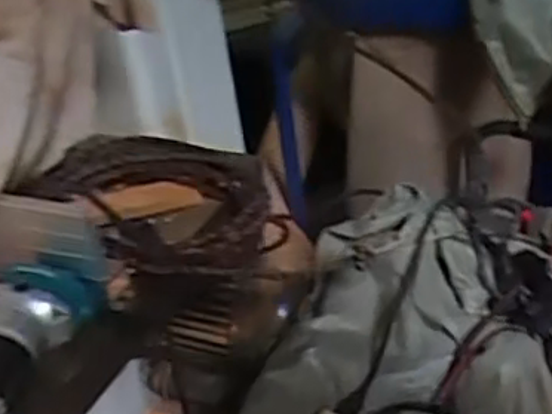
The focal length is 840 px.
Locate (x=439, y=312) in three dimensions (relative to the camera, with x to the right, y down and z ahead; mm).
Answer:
(199, 127, 1008)

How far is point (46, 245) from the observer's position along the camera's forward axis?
0.88m

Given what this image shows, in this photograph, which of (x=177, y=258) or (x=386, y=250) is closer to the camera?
(x=177, y=258)

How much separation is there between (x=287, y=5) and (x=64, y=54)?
1.608ft

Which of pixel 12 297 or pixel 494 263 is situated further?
pixel 494 263

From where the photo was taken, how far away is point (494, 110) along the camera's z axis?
145.0 centimetres

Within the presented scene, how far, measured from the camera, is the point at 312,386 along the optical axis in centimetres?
98.2

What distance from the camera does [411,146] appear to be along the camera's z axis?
1.60m

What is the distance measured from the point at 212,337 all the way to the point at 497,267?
0.39 m

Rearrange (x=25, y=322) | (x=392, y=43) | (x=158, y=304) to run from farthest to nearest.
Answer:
(x=392, y=43), (x=158, y=304), (x=25, y=322)

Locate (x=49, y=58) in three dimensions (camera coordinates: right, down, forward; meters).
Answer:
(-0.257, -0.168, 0.991)

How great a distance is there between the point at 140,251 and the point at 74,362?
5.38 inches

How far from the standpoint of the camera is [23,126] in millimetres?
957

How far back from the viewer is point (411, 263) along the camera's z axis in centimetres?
107.0

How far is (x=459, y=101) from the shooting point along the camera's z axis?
4.743 ft

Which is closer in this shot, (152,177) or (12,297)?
(12,297)

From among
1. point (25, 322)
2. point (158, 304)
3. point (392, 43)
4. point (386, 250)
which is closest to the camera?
point (25, 322)

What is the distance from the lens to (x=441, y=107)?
4.691 feet

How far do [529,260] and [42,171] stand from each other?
63.0cm

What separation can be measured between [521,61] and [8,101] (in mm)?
762

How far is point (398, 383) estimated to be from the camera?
96.5 cm

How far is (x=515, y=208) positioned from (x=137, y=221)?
593 millimetres

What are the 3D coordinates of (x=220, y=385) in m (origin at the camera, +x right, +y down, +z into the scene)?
(-0.079, 0.252, 1.187)
